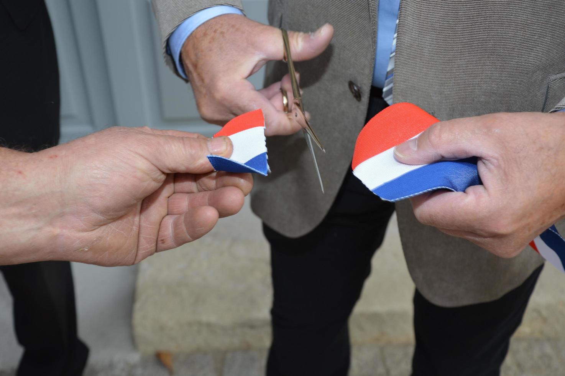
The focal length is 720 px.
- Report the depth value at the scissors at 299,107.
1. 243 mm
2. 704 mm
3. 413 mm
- 2. 704 mm
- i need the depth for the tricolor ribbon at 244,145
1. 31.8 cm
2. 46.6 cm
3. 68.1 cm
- 3. 68.1 cm
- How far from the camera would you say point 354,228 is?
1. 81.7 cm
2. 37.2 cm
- 1. 81.7 cm
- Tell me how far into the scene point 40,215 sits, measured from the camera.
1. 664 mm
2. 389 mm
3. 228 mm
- 1. 664 mm
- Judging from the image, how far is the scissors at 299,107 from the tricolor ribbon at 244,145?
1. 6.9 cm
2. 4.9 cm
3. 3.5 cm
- 1. 6.9 cm
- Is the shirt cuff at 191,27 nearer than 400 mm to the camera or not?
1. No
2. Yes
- 1. No
